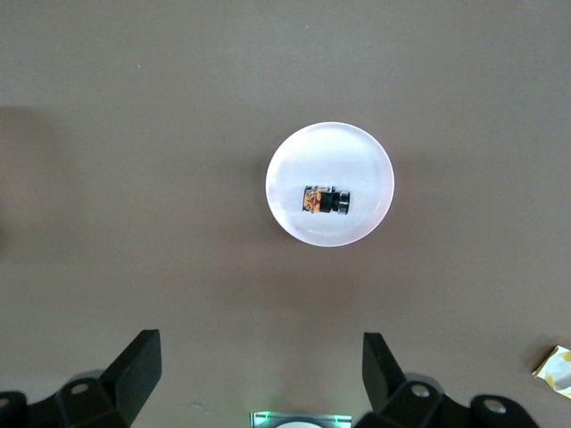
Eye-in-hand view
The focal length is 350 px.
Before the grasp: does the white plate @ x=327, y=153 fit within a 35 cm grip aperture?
Yes.

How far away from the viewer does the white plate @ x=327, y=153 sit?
50.0 cm.

